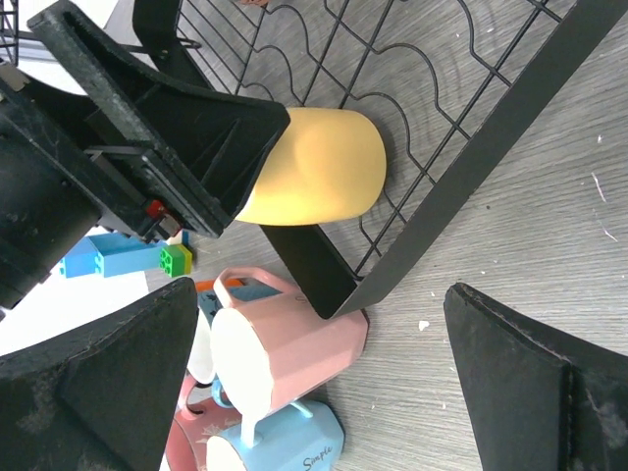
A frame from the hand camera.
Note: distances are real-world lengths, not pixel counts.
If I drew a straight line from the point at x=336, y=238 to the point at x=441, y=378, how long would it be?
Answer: 5.3 in
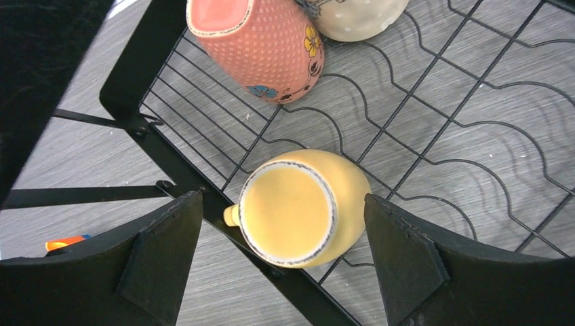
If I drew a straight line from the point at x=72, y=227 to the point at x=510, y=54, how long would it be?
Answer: 21.0 in
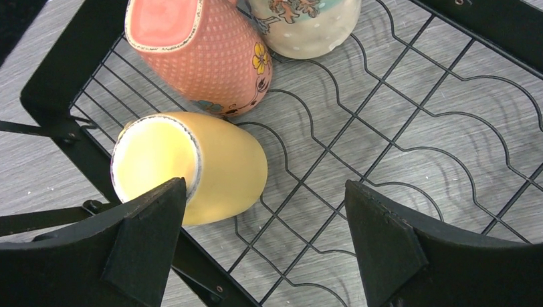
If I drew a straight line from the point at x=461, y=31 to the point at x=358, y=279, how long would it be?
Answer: 8.8 in
